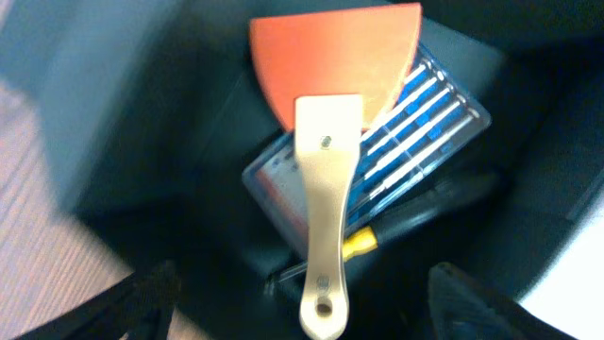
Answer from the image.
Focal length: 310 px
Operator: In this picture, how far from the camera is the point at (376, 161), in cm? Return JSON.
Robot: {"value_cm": 18.2}
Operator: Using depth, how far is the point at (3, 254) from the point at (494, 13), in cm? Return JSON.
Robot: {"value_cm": 40.3}
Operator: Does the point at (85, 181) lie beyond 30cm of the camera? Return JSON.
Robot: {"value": false}
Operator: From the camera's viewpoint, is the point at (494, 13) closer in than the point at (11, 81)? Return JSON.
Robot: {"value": true}
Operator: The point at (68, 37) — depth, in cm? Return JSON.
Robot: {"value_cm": 25.6}
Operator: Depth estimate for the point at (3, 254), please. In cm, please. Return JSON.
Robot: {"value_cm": 26.4}
